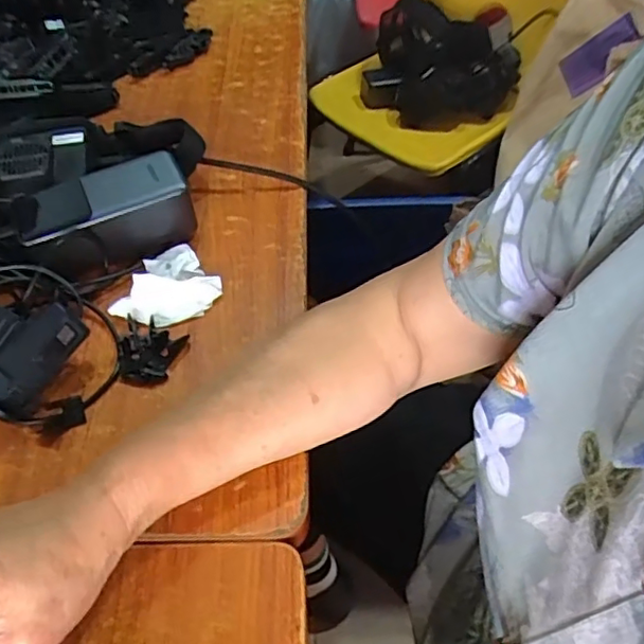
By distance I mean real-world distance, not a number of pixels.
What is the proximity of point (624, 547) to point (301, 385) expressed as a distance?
0.189 metres

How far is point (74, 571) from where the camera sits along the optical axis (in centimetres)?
28.5

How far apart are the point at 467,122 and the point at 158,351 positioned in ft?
3.035

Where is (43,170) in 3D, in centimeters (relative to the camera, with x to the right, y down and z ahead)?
(-21.8, -11.9, 48.4)

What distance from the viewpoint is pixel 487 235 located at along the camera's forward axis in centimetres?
32.2

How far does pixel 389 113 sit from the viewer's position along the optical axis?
3.983 ft

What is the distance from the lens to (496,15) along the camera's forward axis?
1.262 metres

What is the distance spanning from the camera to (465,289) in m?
0.338

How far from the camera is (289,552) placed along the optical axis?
33.9cm

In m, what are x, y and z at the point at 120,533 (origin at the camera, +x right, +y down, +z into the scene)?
(-0.101, 0.106, 0.304)

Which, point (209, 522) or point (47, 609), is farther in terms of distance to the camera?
point (209, 522)

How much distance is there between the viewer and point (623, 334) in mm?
241

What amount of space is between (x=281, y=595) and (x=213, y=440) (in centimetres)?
9.0

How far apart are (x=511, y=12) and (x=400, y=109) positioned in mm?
285

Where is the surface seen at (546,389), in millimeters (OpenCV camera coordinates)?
(96, 29, 270)

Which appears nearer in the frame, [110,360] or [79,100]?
[110,360]

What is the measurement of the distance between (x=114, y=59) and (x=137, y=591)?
1.901ft

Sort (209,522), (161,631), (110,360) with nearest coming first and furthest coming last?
(161,631), (209,522), (110,360)

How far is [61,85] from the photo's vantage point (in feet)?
2.101

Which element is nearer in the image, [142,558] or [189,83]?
[142,558]

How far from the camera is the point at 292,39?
760mm

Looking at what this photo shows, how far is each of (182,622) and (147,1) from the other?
71.9cm

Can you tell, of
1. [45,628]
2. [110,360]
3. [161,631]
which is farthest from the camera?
[110,360]
